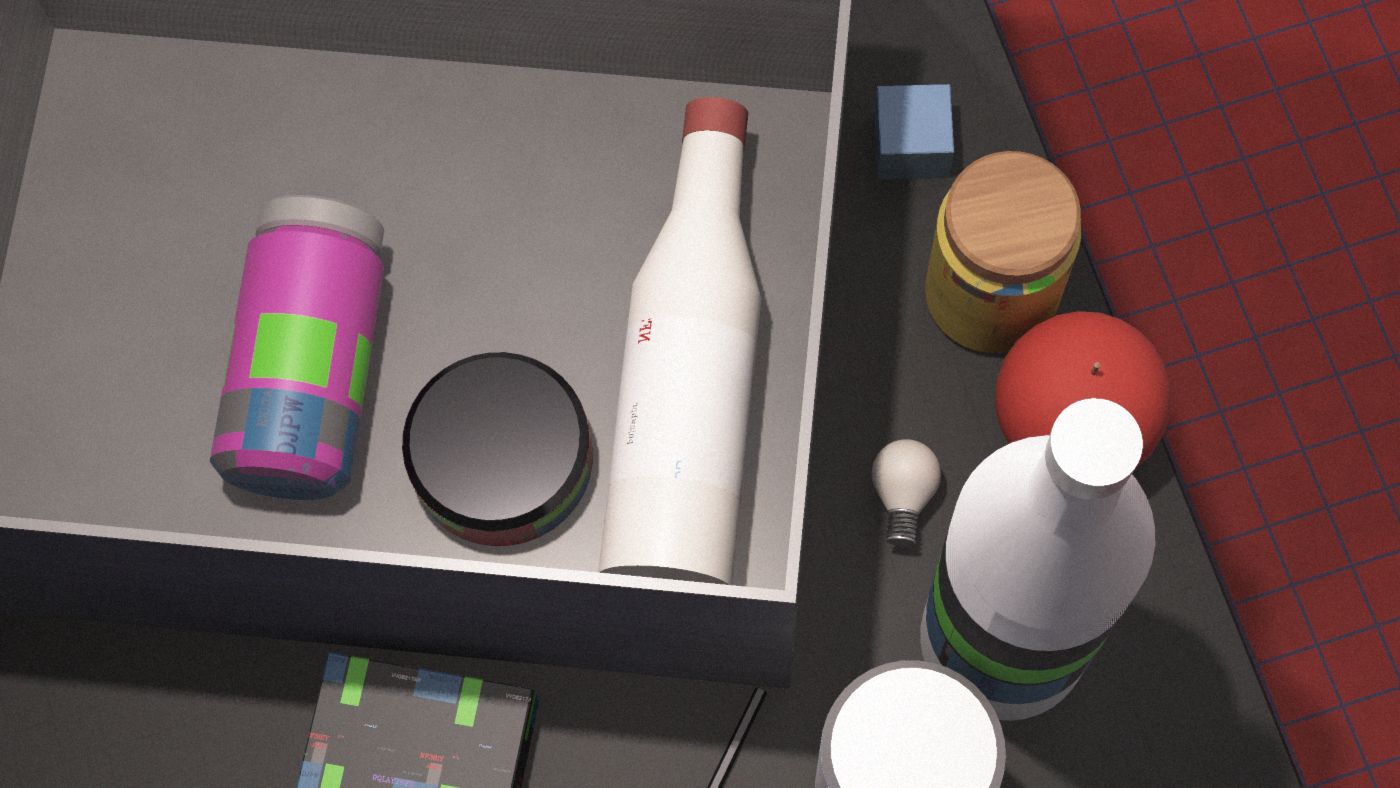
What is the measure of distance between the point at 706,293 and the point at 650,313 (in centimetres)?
2.7

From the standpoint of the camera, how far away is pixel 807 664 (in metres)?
1.040

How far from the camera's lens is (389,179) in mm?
1117

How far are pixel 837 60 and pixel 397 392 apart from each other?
0.277 meters

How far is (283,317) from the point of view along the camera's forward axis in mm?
1028

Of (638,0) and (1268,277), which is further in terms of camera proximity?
(1268,277)

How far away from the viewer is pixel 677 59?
1.109 meters

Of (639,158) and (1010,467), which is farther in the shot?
(639,158)

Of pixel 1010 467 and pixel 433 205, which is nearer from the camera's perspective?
pixel 1010 467

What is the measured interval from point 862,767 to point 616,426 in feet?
0.679

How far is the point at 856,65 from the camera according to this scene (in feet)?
3.718

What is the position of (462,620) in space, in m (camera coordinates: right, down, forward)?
(-0.100, 0.096, 0.969)

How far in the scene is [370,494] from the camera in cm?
106.7

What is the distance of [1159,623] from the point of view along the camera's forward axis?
104.2 cm

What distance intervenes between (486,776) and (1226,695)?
33.2 cm

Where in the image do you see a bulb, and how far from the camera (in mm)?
[905,486], 1035 mm

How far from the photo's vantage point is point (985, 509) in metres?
0.844

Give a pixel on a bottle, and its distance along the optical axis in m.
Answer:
(688, 372), 1.018 m

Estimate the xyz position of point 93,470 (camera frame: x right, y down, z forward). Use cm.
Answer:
(-28.4, 3.6, 107.4)
